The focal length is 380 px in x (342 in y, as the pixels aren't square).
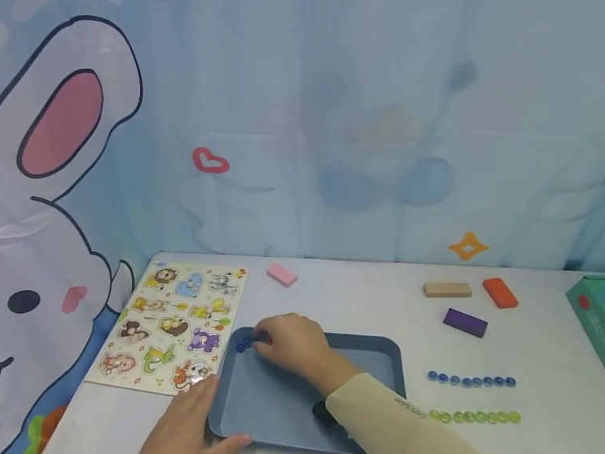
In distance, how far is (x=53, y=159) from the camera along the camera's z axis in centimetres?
46.8

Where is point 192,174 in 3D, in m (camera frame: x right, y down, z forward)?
(-0.204, -0.108, 0.679)

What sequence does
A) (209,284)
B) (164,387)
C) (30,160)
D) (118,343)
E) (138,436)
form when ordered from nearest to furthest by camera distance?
(30,160) < (138,436) < (164,387) < (118,343) < (209,284)

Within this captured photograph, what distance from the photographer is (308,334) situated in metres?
0.542

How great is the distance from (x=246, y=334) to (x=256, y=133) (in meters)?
0.373

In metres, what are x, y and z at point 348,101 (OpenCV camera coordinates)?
(0.063, -0.200, 0.555)

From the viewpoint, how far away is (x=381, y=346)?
610 millimetres

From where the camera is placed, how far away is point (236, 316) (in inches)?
27.22

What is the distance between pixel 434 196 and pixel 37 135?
0.601 meters

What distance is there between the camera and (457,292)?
2.323ft

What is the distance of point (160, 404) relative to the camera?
1.848ft

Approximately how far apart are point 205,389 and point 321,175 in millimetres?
416

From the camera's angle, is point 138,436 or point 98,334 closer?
point 138,436

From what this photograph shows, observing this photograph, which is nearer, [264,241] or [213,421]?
[213,421]

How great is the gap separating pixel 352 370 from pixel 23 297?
18.34 inches

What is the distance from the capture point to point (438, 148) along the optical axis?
0.595 metres

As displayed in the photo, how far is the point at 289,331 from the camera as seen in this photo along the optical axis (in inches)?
21.25

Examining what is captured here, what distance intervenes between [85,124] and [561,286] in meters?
0.838

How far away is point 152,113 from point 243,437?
0.537 metres

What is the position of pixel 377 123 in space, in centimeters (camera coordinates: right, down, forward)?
(10.8, -16.9, 57.6)

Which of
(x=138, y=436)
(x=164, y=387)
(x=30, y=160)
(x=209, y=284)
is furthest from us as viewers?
(x=209, y=284)

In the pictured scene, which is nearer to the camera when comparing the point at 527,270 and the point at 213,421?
the point at 213,421

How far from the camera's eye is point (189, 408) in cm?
49.3
